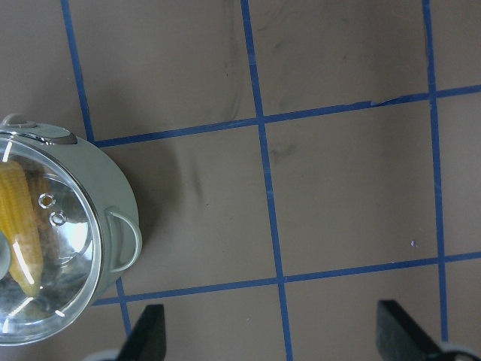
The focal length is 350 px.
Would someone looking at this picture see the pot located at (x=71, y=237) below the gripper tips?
no

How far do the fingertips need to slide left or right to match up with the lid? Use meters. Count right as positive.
-0.27

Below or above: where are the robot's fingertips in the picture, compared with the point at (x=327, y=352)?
above

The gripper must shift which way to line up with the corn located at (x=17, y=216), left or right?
left

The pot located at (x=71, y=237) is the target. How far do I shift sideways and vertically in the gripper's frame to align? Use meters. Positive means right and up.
[-0.25, -0.05]

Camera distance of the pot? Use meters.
0.47

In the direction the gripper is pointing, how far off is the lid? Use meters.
0.30

